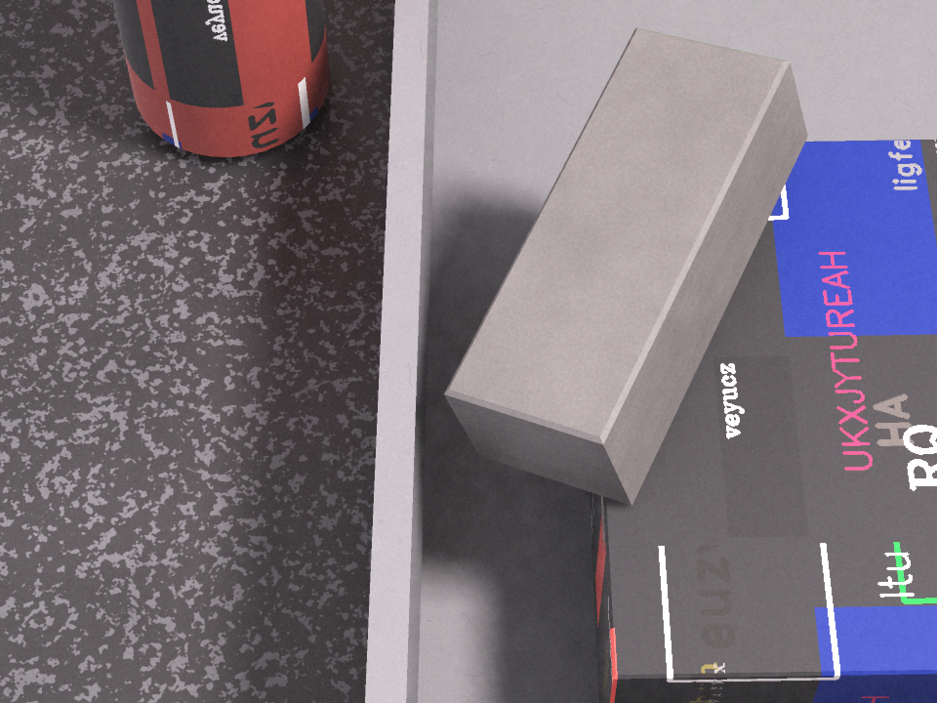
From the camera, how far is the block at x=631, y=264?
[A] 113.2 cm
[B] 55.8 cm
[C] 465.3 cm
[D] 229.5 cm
[B] 55.8 cm
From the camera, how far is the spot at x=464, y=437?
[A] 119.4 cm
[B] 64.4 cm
[B] 64.4 cm
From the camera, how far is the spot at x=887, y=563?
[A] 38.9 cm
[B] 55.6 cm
[B] 55.6 cm
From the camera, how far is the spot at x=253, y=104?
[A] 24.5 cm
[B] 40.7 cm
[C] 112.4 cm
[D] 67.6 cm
[D] 67.6 cm
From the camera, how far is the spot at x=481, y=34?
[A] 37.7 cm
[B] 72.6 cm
[B] 72.6 cm
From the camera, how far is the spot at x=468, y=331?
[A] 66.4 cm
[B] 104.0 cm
[A] 66.4 cm
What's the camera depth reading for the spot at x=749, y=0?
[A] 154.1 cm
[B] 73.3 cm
[B] 73.3 cm
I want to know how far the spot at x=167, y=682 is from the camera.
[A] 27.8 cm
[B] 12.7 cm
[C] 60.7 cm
[C] 60.7 cm
